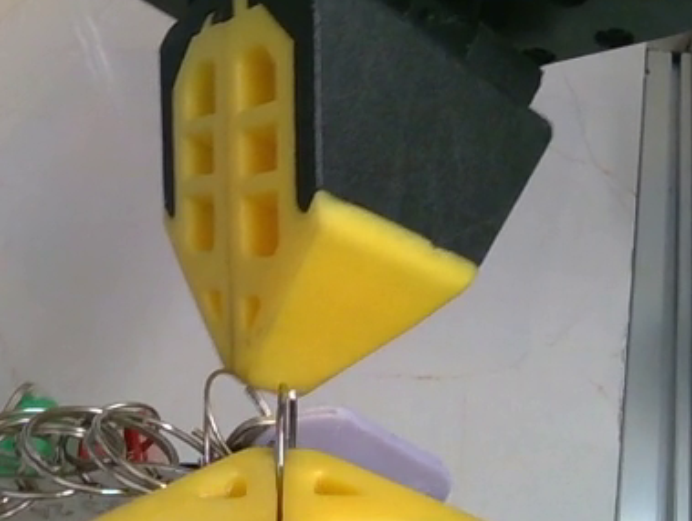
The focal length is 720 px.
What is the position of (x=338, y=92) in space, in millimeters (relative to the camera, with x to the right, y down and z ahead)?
(-1, -24, 102)

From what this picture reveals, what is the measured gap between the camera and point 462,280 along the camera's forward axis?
11.8cm

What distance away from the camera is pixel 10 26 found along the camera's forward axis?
78.9 centimetres

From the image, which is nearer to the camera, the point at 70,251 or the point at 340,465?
the point at 340,465

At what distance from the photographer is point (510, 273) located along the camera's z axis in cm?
53.0

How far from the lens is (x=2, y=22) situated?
792mm

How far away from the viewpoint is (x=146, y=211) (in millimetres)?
589

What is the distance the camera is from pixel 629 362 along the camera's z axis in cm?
48.6

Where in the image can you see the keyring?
(285, 423)

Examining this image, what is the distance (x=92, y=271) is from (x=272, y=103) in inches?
18.91

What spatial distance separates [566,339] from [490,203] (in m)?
0.396

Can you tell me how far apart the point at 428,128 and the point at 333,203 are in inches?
0.88

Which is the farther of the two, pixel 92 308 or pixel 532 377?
pixel 92 308

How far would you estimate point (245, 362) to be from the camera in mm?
119

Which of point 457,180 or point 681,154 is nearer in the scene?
point 457,180

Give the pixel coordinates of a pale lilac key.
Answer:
(377, 445)

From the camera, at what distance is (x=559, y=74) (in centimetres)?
67.0

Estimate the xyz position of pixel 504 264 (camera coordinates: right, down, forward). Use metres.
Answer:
(0.114, 0.002, 0.536)

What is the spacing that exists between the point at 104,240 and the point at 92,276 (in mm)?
37
